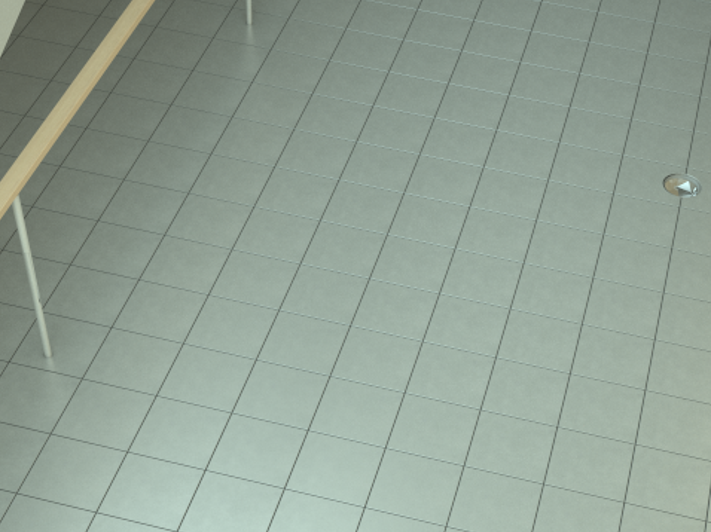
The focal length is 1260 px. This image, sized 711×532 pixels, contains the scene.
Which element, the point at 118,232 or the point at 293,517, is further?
the point at 118,232

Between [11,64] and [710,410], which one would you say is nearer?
[710,410]

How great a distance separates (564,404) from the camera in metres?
5.26

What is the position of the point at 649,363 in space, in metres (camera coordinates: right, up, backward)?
(1.26, -0.42, -5.47)

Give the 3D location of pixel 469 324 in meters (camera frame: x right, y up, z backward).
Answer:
(0.50, -0.26, -5.62)

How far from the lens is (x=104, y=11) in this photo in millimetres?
7418

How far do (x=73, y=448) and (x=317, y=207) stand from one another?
182 cm

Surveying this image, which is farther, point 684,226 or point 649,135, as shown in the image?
point 649,135

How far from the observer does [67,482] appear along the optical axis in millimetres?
4837

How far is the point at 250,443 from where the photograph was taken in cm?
503

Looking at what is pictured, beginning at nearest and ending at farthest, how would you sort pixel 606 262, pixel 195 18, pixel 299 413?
1. pixel 299 413
2. pixel 606 262
3. pixel 195 18

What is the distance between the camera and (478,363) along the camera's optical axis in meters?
5.43

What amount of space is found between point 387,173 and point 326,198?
1.18 feet

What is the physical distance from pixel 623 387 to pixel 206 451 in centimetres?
178

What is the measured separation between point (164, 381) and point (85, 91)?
45.5 inches

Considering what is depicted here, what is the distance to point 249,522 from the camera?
472cm

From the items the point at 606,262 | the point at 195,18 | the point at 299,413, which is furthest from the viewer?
the point at 195,18

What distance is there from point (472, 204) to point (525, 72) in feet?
3.90

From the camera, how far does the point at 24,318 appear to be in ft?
18.2

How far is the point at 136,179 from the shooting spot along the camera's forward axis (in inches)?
248

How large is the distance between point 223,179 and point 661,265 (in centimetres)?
210

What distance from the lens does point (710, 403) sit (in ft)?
17.4

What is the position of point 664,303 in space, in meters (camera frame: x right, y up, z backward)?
(1.38, -0.18, -5.77)
